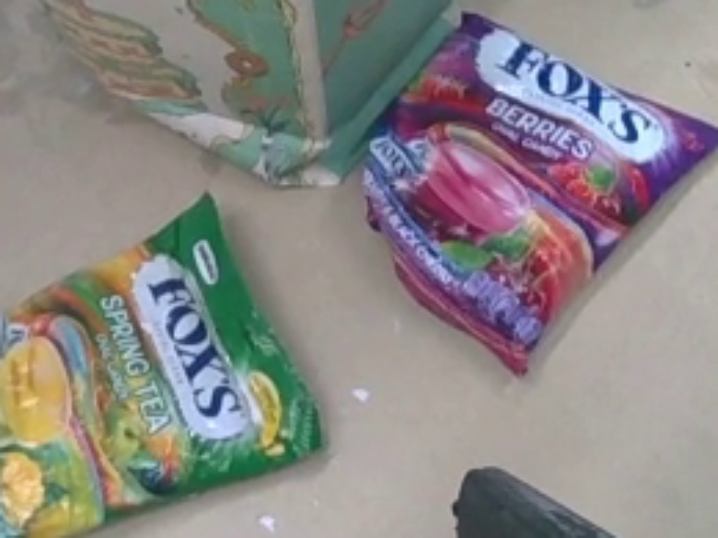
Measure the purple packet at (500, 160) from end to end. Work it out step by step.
Actual size ≈ 12.0 cm
Endpoints: (409, 89), (613, 250)
Size in pixels = √((613 - 409)² + (250 - 89)²) = 260 px
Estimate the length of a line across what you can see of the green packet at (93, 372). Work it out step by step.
Actual size ≈ 11.4 cm
Endpoints: (53, 284), (153, 503)
Size in pixels = √((153 - 53)² + (503 - 284)²) = 241 px
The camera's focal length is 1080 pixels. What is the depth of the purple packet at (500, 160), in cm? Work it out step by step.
Depth = focal length × actual size / size in pixels = 1080 × 12.0 / 260 = 49.8 cm
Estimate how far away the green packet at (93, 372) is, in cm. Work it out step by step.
Depth = focal length × actual size / size in pixels = 1080 × 11.4 / 241 = 51.1 cm
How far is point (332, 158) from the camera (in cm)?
52.8
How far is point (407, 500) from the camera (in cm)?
46.2
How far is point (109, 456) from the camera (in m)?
0.463
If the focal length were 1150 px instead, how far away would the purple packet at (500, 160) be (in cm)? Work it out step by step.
Depth = focal length × actual size / size in pixels = 1150 × 12.0 / 260 = 53.1 cm
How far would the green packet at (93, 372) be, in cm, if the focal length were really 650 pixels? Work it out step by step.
Depth = focal length × actual size / size in pixels = 650 × 11.4 / 241 = 30.7 cm
